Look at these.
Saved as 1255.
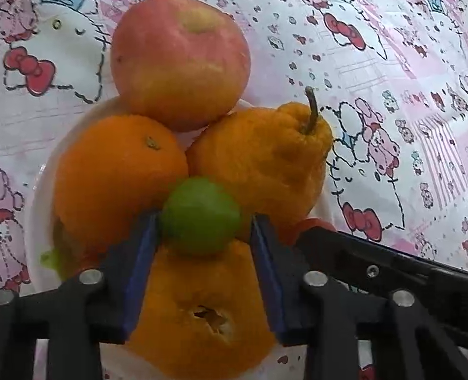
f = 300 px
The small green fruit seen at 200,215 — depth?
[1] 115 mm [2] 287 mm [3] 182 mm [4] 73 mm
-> 1
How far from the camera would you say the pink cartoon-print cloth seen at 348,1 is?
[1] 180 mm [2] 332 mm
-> 2
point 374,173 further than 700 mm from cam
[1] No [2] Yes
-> 1
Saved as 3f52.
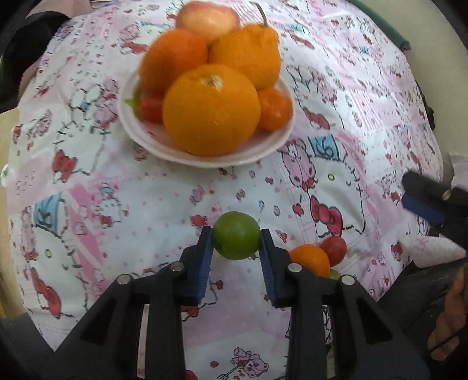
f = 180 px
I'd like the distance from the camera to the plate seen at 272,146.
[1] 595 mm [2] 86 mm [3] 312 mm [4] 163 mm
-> 4
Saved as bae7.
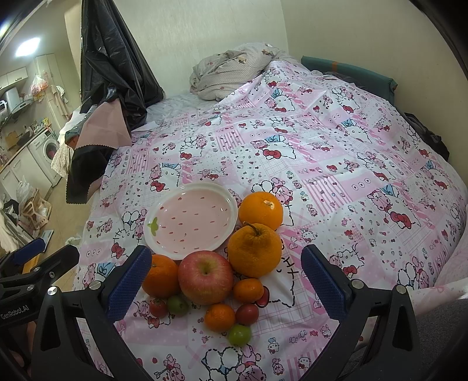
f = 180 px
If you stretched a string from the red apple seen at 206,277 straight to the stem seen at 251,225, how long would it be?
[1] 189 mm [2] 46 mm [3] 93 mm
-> 3
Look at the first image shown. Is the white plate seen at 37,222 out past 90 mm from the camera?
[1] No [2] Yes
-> 2
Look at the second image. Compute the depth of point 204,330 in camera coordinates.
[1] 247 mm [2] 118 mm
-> 2
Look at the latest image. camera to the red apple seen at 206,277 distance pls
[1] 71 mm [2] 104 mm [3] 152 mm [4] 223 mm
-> 4
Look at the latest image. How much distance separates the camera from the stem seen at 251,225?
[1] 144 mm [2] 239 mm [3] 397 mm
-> 2
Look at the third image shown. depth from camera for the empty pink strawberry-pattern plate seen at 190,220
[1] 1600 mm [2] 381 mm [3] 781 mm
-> 2
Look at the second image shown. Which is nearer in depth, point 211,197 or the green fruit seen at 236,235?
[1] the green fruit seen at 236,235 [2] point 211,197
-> 1
